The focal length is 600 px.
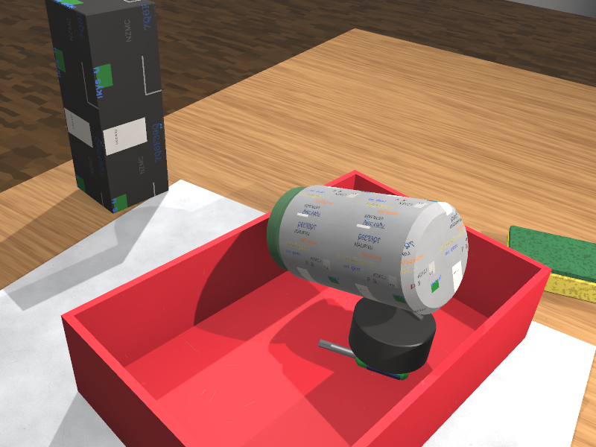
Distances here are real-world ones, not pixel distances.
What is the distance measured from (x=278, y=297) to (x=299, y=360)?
0.242 feet

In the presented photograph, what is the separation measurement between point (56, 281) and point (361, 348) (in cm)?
27.7

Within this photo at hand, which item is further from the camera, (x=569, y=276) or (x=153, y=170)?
(x=153, y=170)

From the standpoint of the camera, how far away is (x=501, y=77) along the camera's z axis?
1030mm

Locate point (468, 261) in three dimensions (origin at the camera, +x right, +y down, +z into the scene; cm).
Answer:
(14.6, 3.2, 50.9)

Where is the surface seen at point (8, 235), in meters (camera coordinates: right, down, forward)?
(-0.282, 0.011, 0.580)

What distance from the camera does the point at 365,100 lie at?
910mm

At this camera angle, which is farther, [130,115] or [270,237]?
[130,115]

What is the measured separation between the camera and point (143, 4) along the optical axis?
53.7cm

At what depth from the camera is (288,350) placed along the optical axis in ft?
1.550

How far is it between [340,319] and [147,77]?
295 mm

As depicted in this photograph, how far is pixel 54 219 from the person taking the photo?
606 millimetres

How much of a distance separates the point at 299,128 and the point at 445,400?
0.492 metres

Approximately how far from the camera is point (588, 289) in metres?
0.543

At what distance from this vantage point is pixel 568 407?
1.465ft

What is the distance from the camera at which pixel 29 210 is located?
2.022 feet

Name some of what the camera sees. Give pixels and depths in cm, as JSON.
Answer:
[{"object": "cylinder", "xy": [390, 337], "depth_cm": 42.8}, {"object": "jar", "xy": [371, 244], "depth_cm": 39.7}, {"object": "box", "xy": [112, 97], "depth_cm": 55.4}]
